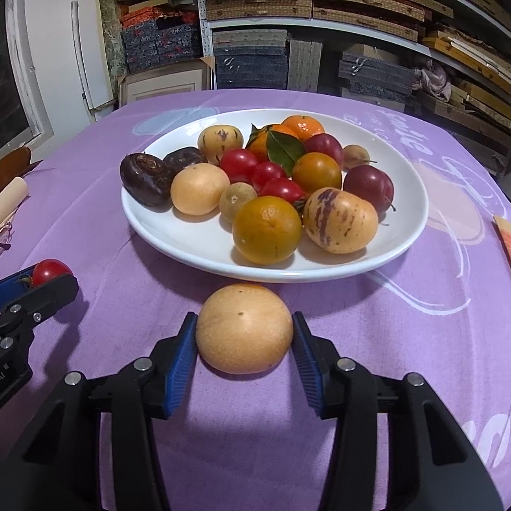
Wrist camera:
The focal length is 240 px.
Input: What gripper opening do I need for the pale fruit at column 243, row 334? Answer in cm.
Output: 4.5
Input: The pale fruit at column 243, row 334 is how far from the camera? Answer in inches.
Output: 3.9
